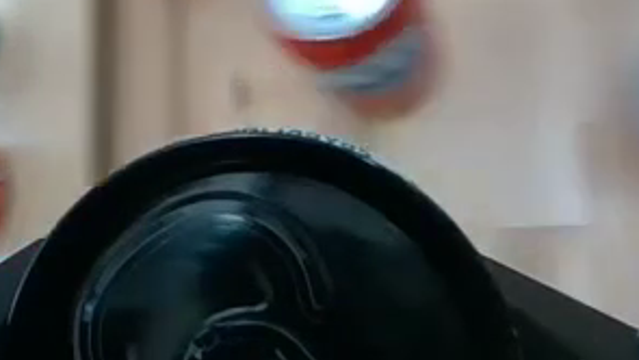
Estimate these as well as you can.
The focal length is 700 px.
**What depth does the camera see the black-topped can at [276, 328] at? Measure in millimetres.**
77

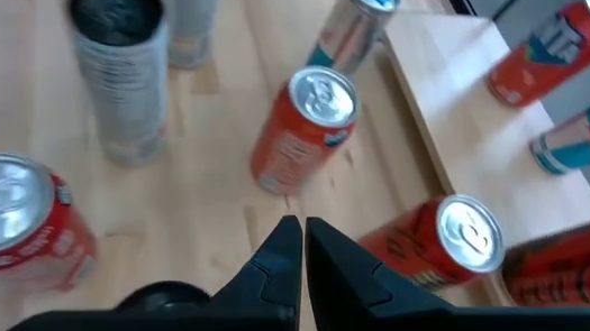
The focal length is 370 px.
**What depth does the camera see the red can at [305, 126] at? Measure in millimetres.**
263

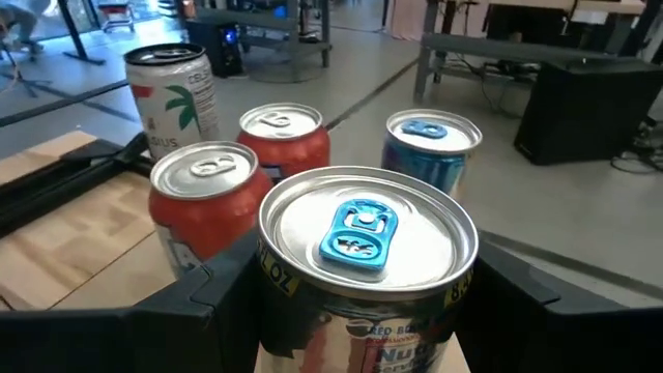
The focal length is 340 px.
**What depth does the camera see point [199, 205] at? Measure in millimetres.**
160

